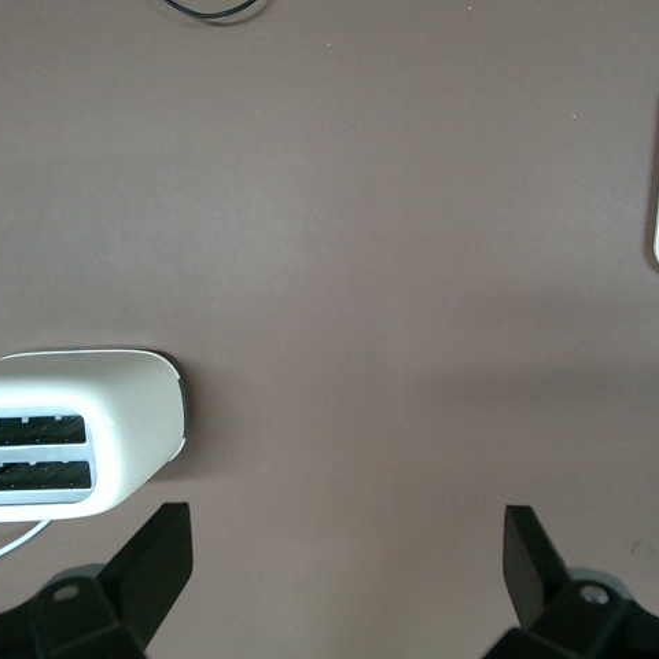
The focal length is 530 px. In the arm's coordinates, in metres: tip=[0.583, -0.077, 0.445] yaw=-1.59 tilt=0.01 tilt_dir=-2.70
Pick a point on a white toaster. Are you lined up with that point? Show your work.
White toaster: at (61, 434)
Spot straight below the gripper: (370, 352)
Error right in the picture: about -0.286 m
Error up in the picture: about -0.055 m
Picture right, in the arm's axes = (cos(yaw), sin(yaw)) = (cos(-1.59), sin(-1.59)) = (-0.019, -1.000)
Picture up, in the arm's axes = (-sin(yaw), cos(yaw)) = (1.000, -0.019)
Move = error right * picture right + error up * picture up = -0.286 * (-0.019, -1.000) + (-0.055) * (1.000, -0.019) = (-0.050, 0.287) m
Target = tip + move = (0.583, -0.077) + (-0.050, 0.287) = (0.533, 0.210) m
Length of the move = sqrt((-0.050)^2 + 0.287^2) = 0.291 m
Lined up (within 0.02 m)? 0.291 >= 0.02, so no
